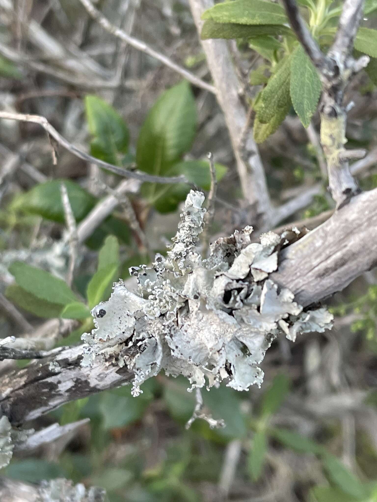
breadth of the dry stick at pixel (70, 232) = 0.3 centimetres.
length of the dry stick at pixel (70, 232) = 4.4 centimetres.
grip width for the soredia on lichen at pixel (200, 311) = 7.2 centimetres.
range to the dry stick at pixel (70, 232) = 24.8 centimetres.
